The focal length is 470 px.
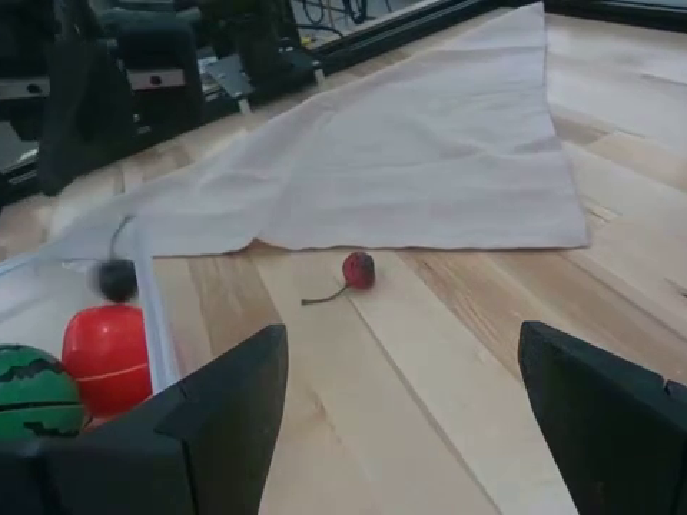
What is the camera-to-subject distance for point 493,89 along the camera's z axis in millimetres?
463

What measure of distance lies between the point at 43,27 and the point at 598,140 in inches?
14.49

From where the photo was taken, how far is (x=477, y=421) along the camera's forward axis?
0.210m

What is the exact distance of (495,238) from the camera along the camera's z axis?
297 mm

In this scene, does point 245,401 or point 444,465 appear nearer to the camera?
point 245,401

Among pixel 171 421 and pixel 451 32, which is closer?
pixel 171 421

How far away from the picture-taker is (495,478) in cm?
19.0

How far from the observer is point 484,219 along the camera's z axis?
0.314 metres

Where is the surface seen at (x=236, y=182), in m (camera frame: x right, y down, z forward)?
(-0.100, -0.071, 0.443)

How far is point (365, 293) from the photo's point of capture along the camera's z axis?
29.1cm

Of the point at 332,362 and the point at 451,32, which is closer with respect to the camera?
the point at 332,362

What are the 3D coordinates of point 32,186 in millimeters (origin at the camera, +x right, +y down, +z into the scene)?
(-370, -84, 565)

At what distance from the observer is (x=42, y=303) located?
37.3cm

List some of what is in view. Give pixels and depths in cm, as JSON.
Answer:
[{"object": "cherry", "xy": [358, 269], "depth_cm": 29.2}]

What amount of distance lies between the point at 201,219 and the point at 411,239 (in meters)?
0.192

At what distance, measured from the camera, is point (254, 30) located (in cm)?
58.0

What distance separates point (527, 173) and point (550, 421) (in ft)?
0.934

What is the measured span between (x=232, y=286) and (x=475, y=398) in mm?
186
